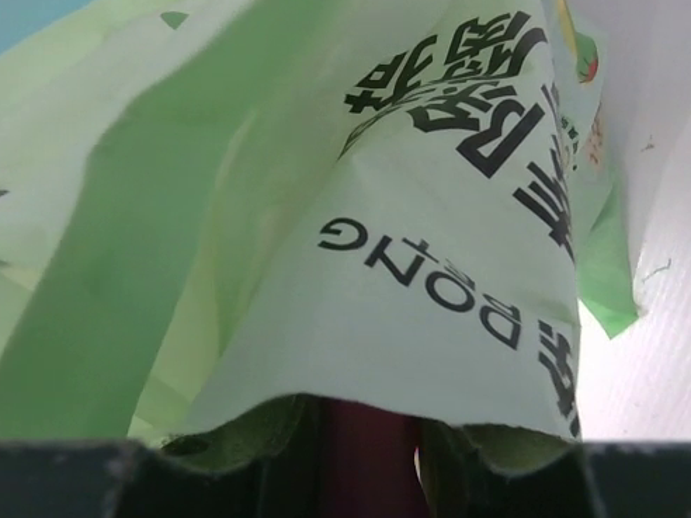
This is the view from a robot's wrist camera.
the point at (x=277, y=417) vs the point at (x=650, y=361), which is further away The point at (x=650, y=361).
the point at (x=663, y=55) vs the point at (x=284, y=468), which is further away The point at (x=663, y=55).
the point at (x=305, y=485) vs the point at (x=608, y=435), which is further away The point at (x=608, y=435).
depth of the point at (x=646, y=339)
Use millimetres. 247 mm.
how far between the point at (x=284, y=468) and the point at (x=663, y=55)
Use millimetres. 231 mm.
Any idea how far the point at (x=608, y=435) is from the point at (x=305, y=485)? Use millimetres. 243 mm.
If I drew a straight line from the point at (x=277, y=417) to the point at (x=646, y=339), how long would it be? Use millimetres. 223 mm.
